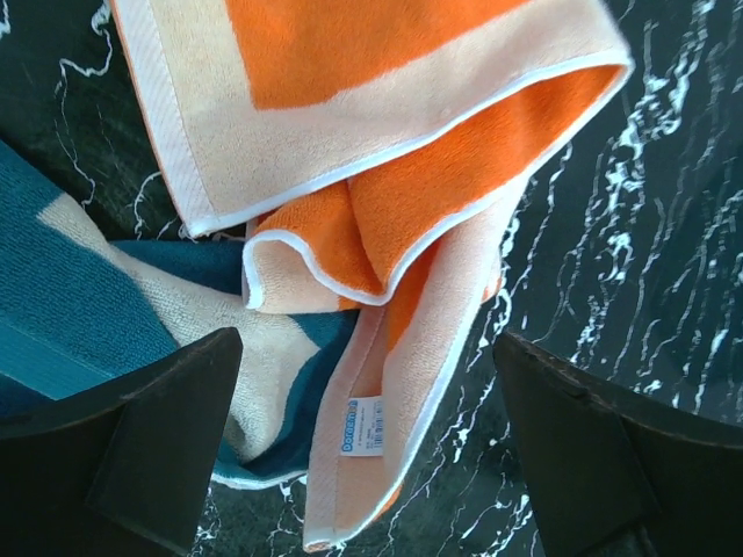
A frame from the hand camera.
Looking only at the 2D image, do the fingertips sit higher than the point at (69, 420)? yes
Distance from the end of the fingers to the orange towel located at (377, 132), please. 109 millimetres
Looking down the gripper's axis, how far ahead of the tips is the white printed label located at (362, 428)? 22 millimetres
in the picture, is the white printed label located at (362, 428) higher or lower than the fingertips lower
